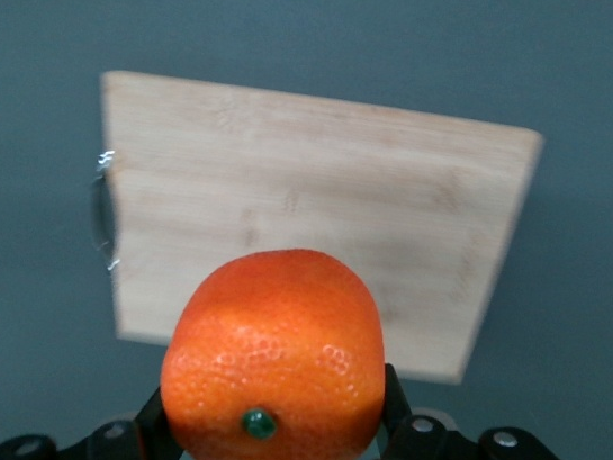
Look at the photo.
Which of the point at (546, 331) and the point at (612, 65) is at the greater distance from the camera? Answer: the point at (546, 331)
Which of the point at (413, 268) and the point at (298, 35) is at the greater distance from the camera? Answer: the point at (413, 268)
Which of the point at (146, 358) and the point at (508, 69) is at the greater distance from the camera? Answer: the point at (146, 358)
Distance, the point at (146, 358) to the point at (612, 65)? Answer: 47.7 cm
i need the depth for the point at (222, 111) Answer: 33.0 cm
